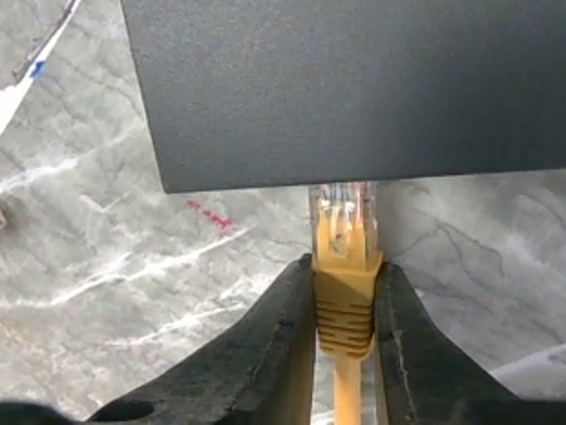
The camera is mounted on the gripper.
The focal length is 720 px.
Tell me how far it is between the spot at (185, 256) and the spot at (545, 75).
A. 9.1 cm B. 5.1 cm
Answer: A
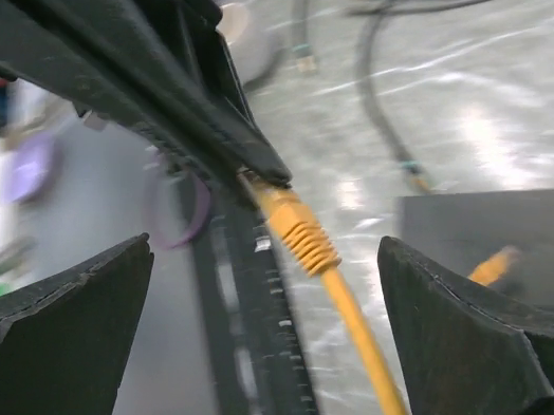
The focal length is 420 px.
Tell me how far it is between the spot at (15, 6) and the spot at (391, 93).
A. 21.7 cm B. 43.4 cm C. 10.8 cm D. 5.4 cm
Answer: B
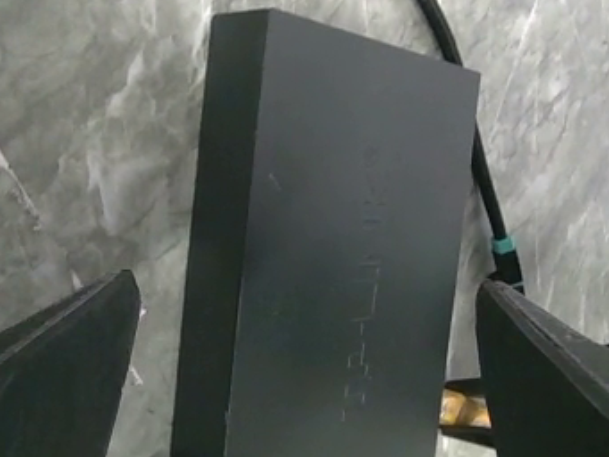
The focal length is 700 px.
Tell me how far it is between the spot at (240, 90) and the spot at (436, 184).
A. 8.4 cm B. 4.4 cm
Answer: A
